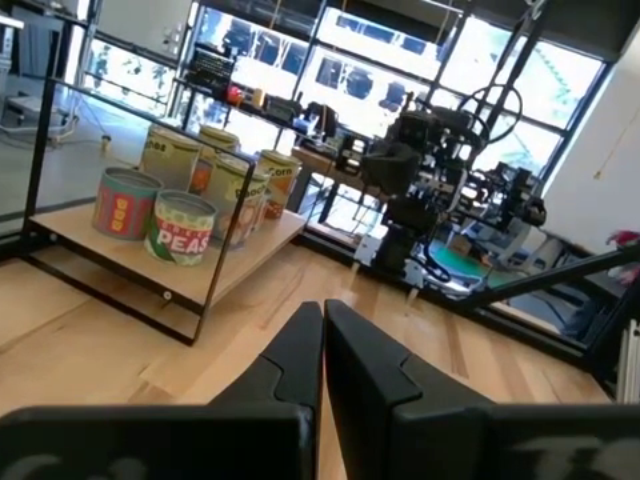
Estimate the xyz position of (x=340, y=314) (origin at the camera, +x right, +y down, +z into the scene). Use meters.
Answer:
(0.004, 0.016, 0.097)

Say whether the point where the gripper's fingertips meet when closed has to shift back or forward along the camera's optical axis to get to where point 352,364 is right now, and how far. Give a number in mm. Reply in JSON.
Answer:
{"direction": "back", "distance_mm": 32}

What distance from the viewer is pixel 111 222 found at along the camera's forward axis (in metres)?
0.421

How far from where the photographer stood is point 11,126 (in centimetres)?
330.8

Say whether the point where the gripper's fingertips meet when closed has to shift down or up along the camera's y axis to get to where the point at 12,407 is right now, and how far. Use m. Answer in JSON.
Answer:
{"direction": "down", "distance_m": 0.088}

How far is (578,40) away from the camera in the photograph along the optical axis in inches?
162.02

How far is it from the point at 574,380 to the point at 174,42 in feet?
13.088

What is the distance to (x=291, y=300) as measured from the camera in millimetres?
562

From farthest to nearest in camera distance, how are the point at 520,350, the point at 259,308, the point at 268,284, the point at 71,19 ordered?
the point at 71,19 > the point at 520,350 > the point at 268,284 > the point at 259,308

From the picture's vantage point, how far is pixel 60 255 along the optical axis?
0.431 metres

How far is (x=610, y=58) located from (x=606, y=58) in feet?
0.102

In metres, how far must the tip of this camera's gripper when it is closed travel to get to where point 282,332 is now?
0.027

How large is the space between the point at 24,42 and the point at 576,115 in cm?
488.0

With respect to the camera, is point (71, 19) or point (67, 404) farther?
point (71, 19)

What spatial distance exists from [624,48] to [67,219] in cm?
494.2

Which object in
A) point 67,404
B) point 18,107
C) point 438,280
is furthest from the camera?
point 18,107

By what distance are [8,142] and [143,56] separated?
4.478ft

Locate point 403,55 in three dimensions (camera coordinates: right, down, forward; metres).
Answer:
(0.702, -1.577, 3.772)

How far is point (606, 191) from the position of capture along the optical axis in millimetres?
4233

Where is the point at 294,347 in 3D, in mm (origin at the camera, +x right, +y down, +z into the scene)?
(-5, 19, 77)

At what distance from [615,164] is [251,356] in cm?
472.5

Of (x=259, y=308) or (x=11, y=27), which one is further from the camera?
(x=11, y=27)

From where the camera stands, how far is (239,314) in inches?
18.79

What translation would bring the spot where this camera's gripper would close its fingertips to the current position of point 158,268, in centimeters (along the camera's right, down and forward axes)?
(-15.6, 0.7, 29.4)

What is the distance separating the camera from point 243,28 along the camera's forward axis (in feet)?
12.193

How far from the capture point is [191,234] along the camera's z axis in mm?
414

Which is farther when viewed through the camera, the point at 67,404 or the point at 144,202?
the point at 144,202
